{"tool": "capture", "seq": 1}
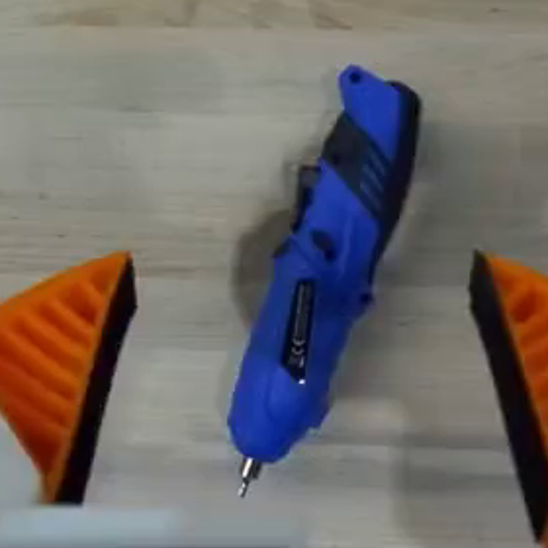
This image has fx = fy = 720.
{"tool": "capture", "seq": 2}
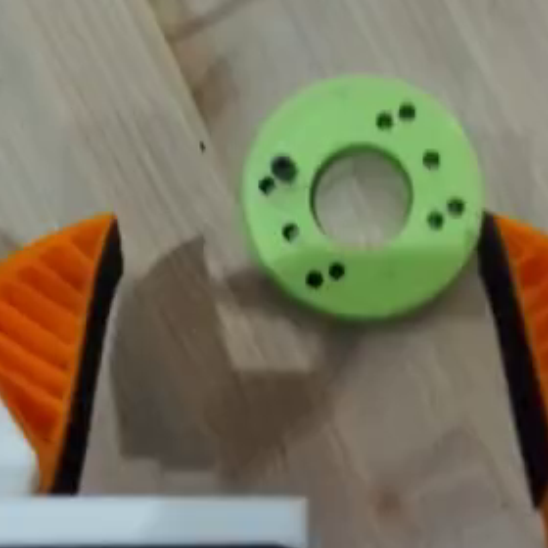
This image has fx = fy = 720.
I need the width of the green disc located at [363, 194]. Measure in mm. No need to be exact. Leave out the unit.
87
